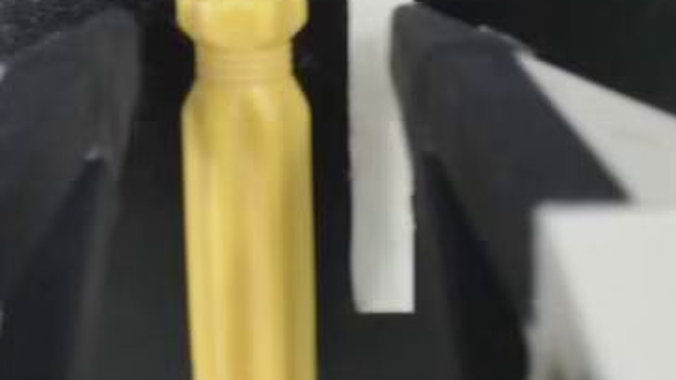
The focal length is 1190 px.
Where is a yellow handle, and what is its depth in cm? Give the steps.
Position in the image: (246, 116)
Opposite edges: (185, 200), (312, 196)
Apparent size = √((312 − 185)² + (200 − 196)²) = 127 px
Physical size ≈ 1.6 cm
Depth = focal length × physical size ÷ apparent size = 1190 × 1.6 ÷ 127 = 15.0 cm
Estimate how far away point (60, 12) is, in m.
0.170
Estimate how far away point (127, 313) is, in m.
0.181
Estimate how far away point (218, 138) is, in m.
0.142
